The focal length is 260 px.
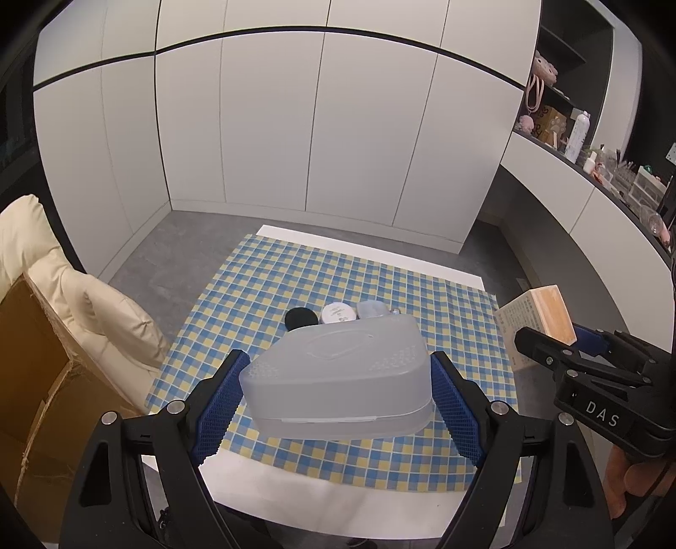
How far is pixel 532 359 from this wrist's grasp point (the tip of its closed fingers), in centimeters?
14.4

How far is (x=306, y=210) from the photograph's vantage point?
1.337 m

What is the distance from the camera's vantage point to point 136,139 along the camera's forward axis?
2.819 feet

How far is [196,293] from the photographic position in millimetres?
989

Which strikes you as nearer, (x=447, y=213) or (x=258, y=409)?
(x=258, y=409)

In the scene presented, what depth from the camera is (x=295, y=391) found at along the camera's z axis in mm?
94

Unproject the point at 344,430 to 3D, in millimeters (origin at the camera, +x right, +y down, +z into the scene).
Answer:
(3, 60, 95)

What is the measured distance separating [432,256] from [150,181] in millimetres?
1662

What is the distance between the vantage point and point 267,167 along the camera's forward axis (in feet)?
3.840

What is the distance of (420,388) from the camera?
0.090 meters

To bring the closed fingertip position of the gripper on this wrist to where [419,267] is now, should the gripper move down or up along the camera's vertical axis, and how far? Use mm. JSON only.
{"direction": "up", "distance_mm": 74}

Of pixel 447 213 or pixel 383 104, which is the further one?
pixel 447 213

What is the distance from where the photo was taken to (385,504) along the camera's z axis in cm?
23.5

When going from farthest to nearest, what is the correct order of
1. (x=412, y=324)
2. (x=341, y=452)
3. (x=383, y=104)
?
(x=383, y=104) → (x=341, y=452) → (x=412, y=324)

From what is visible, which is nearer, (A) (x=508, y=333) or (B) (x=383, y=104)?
(A) (x=508, y=333)

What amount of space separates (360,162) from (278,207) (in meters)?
0.507

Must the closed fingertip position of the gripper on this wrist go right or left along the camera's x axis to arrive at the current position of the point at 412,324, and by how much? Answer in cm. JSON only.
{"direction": "right", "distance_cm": 4.1}

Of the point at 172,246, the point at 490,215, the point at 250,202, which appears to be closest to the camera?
the point at 172,246

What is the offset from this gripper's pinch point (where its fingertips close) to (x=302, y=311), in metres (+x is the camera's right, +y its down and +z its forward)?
(-0.055, 0.008, 0.288)

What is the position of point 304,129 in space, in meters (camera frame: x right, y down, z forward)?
(-0.142, -0.709, 1.016)

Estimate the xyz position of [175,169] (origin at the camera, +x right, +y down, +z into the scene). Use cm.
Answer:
(-92.8, -67.1, 118.3)

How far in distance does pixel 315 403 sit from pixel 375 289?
407 mm

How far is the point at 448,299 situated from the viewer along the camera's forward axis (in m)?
0.496

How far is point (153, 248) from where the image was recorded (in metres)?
1.131

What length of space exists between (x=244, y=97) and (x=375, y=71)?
1.938ft

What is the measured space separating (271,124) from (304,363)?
1222 mm

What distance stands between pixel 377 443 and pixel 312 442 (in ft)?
0.282
